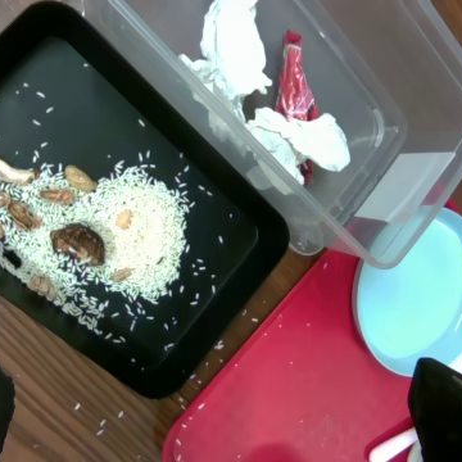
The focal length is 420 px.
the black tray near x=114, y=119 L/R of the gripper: left
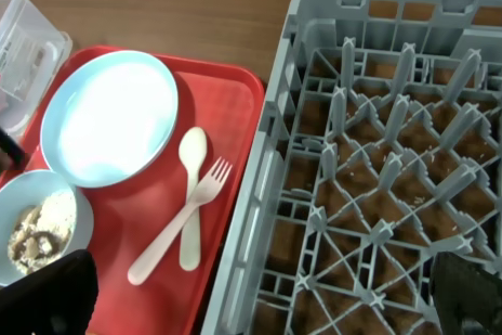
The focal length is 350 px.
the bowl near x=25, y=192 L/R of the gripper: left
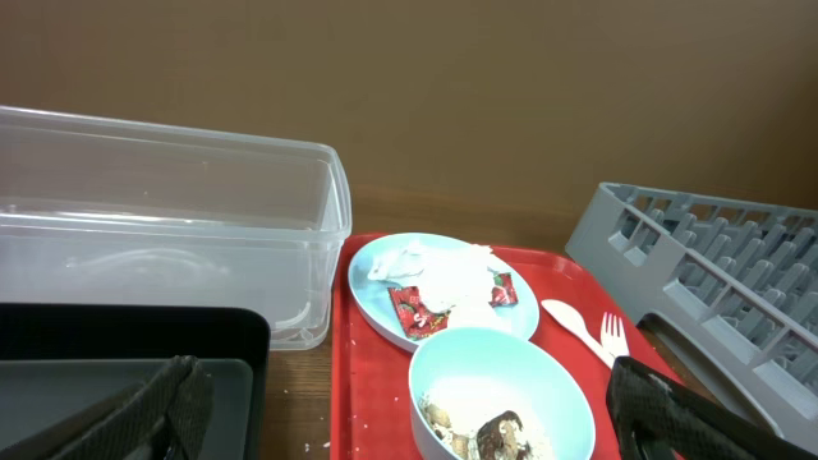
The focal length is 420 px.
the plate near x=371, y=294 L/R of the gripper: left
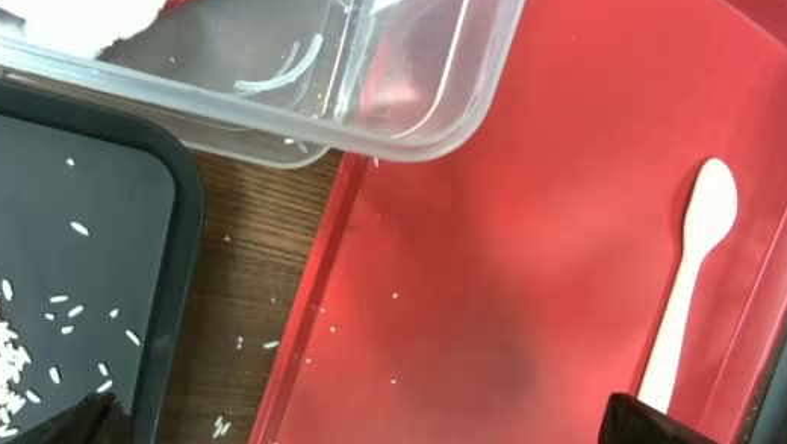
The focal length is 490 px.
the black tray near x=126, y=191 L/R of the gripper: left
